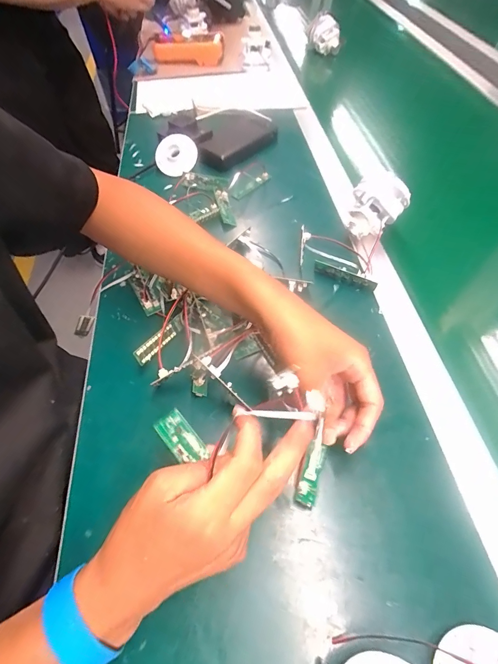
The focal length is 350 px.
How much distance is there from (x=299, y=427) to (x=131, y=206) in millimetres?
261

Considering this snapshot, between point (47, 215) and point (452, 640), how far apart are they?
17.27 inches

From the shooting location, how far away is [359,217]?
458 mm

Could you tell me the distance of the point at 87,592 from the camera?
0.681ft

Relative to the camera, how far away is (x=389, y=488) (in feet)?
1.02

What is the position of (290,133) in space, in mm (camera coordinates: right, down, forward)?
(73, -348, 618)

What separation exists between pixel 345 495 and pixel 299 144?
0.55 metres

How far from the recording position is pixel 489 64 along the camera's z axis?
0.69 meters

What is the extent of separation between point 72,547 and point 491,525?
0.35 m

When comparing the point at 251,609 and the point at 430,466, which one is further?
the point at 430,466

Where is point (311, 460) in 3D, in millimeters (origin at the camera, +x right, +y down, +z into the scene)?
(53, 108, 295)

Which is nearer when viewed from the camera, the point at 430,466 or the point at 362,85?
the point at 430,466

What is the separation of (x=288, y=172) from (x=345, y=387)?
390 millimetres

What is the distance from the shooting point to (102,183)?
0.35m

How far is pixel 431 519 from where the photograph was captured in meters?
0.30

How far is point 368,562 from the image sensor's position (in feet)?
0.92

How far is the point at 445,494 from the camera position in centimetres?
30.9

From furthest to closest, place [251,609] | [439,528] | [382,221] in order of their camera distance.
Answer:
1. [382,221]
2. [439,528]
3. [251,609]

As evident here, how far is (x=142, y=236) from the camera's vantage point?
0.34m

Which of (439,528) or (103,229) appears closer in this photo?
(439,528)

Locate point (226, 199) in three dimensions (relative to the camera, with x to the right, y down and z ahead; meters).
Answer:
(-0.033, -0.198, 0.528)

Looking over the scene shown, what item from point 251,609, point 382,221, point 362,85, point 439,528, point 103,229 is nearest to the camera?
point 251,609

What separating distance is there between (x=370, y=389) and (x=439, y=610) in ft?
0.55
